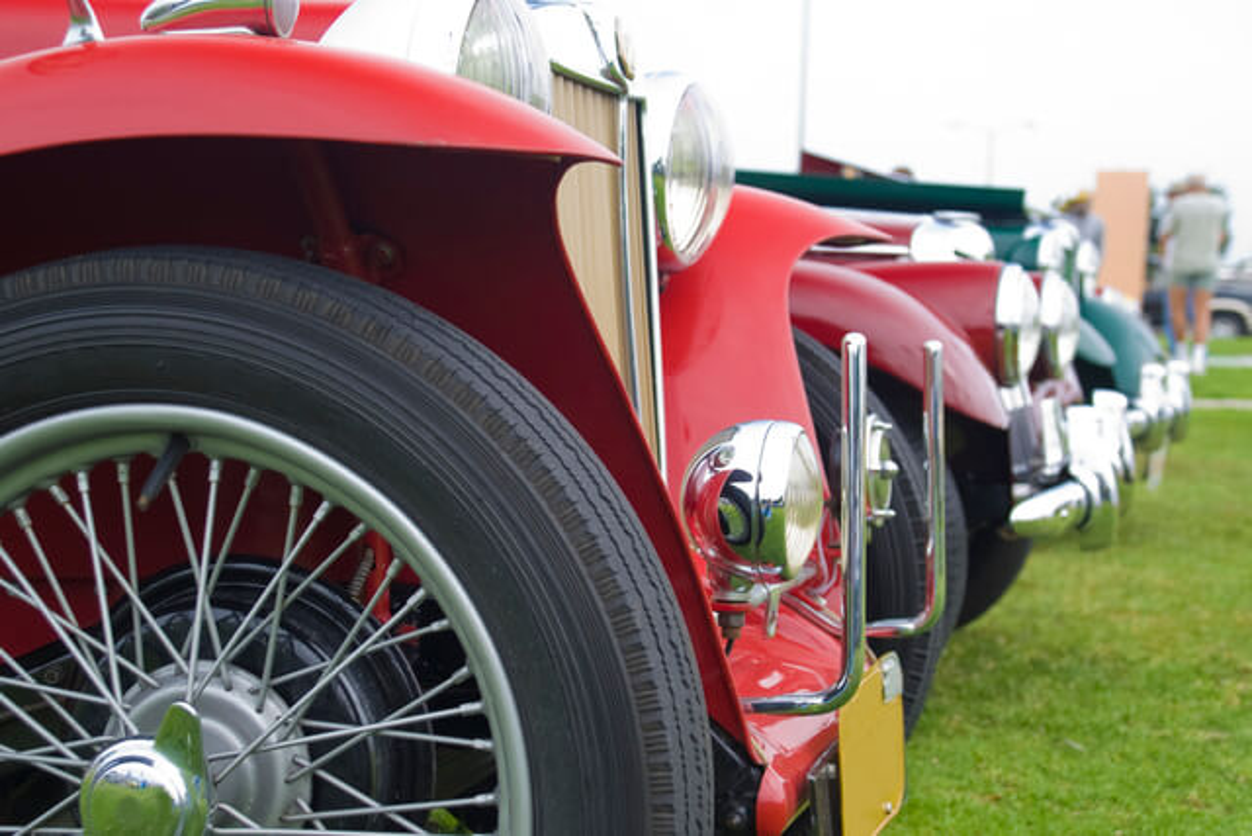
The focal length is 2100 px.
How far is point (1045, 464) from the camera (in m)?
3.10
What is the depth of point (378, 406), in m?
1.75
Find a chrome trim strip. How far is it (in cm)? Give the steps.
Position in the image: (654, 284)
Edges: (642, 100), (666, 480)
Size in pixels = √((666 − 642)² + (480 − 100)²) = 381 px
Actual size ≈ 41.0 cm
Depth = focal length × actual size / size in pixels = 2100 × 41.0 / 381 = 226.0 cm
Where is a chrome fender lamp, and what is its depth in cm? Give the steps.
Position in the image: (754, 506)
Edges: (738, 602), (767, 421)
Size in pixels = √((767 − 738)² + (602 − 421)²) = 183 px
Actual size ≈ 17.9 cm
Depth = focal length × actual size / size in pixels = 2100 × 17.9 / 183 = 205.4 cm
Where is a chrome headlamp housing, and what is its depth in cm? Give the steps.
Position in the image: (685, 165)
Edges: (677, 73), (693, 263)
Size in pixels = √((693 − 677)² + (263 − 73)²) = 191 px
Actual size ≈ 21.3 cm
Depth = focal length × actual size / size in pixels = 2100 × 21.3 / 191 = 234.2 cm
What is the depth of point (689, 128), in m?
2.34
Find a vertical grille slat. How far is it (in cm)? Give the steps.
Position in the image: (605, 239)
Edges: (578, 83), (652, 447)
Size in pixels = √((652 − 578)² + (447 − 83)²) = 371 px
Actual size ≈ 38.9 cm
Depth = focal length × actual size / size in pixels = 2100 × 38.9 / 371 = 220.2 cm
